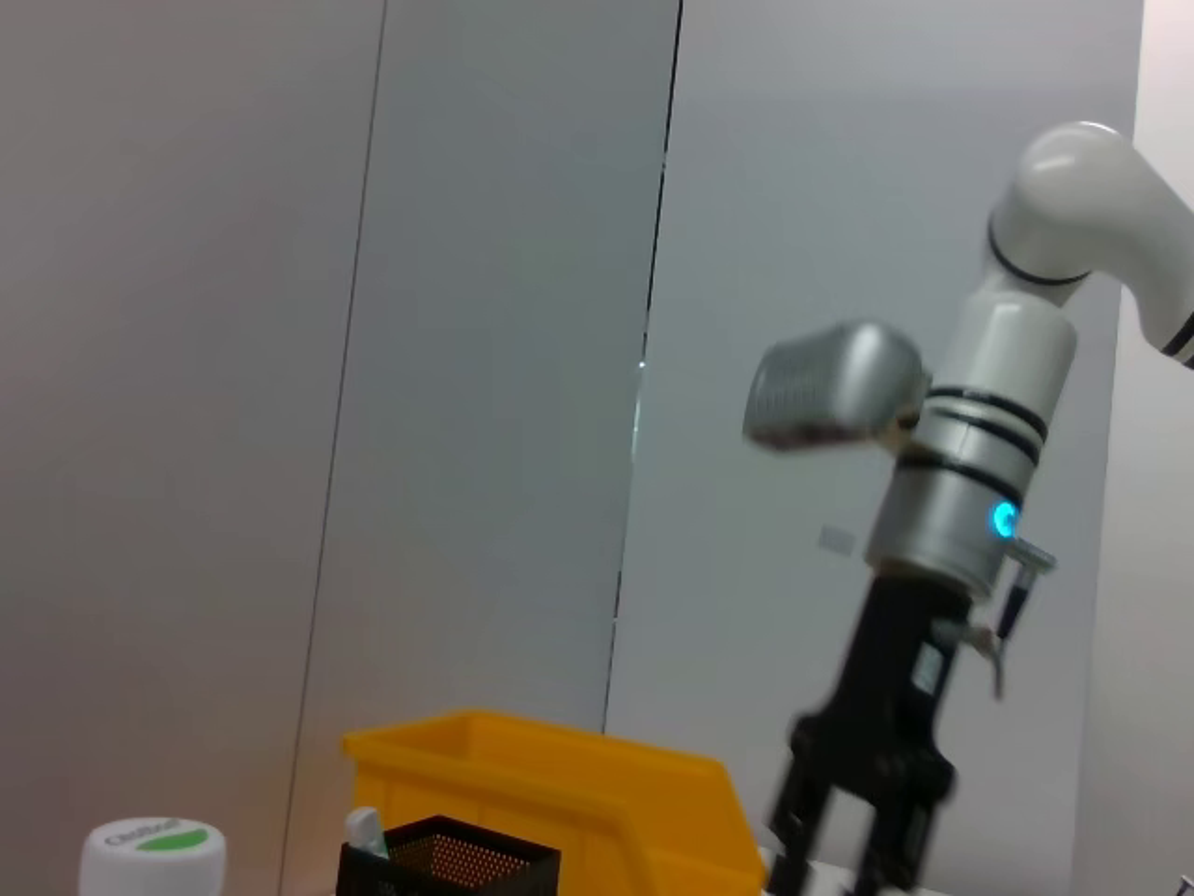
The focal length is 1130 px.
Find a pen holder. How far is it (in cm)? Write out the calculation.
Position in the image: (441, 857)
Endpoints: (340, 855), (558, 855)
Size in pixels = 558 - 340 = 218 px
Actual size ≈ 9.7 cm
Distance from the camera = focal length × actual size / size in pixels = 1130 × 9.7 / 218 = 50.3 cm
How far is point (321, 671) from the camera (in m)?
0.712
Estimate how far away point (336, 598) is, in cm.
71.9
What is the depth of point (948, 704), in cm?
92.9
